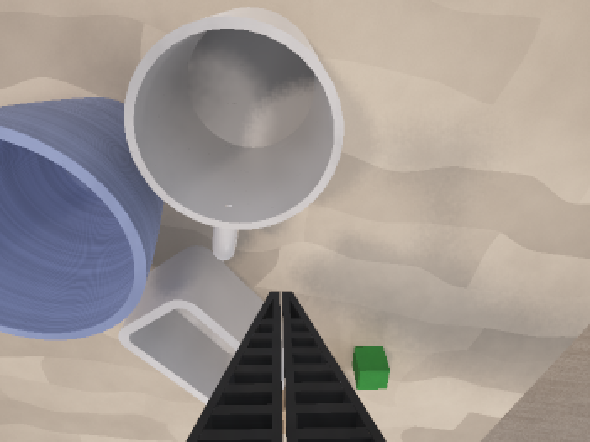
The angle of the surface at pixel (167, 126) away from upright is 0 degrees.
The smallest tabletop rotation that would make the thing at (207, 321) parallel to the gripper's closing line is 55 degrees.
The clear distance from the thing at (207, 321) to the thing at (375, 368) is 0.061 m.
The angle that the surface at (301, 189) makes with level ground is 89 degrees.
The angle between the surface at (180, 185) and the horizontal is 90 degrees.
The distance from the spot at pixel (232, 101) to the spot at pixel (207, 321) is 0.123 m.
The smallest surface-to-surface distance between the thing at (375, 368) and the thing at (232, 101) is 0.159 m.
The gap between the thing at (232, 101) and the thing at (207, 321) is 0.040 m.
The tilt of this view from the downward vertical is 33 degrees.
